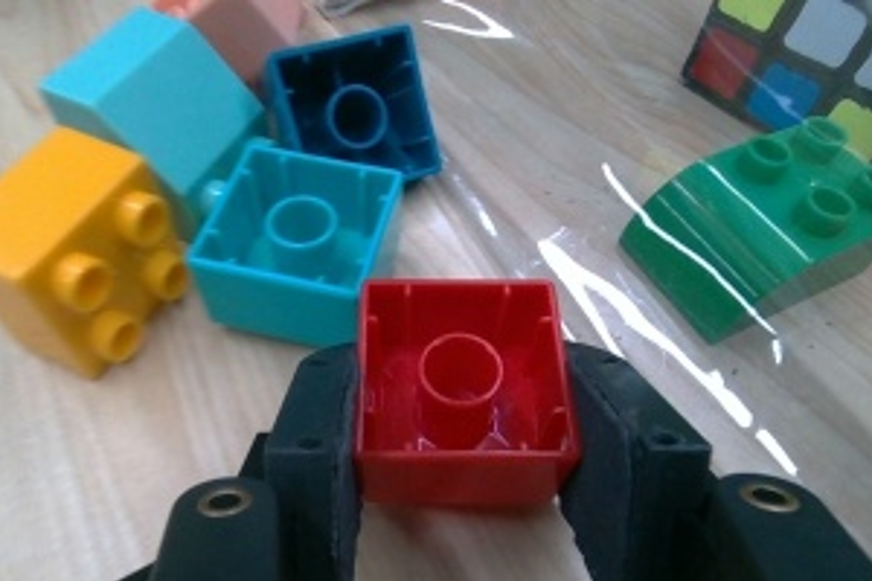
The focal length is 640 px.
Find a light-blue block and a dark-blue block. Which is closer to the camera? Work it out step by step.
Light-blue block: at (297, 254), depth ≈ 11.4 cm
Dark-blue block: at (356, 100), depth ≈ 13.8 cm
Depths: 11.4 < 13.8
Answer: light-blue block
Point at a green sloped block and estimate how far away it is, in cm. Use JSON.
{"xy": [774, 230], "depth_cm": 12.3}
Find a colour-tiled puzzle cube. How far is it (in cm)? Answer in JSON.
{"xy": [850, 56], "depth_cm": 14.2}
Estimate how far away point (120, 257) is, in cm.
11.3
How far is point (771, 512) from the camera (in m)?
0.061
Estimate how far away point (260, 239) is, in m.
0.128
